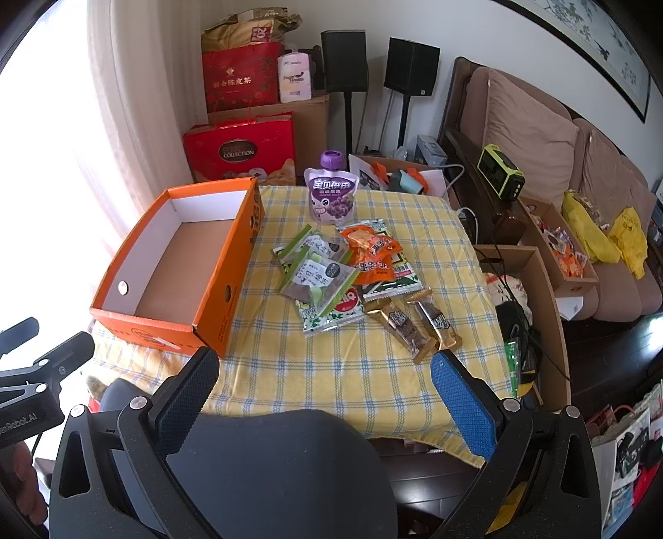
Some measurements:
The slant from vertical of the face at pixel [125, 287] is 13 deg.
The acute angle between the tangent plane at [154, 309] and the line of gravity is 89 deg.
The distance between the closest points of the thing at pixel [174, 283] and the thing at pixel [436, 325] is 19.9 cm.
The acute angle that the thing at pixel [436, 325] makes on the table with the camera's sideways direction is 70 deg.
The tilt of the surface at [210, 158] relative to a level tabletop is 89 deg.
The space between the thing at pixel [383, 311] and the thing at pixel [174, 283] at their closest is 14.6 cm.
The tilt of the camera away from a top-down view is 40 deg.
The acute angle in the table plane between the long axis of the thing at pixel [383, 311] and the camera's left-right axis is 51 deg.
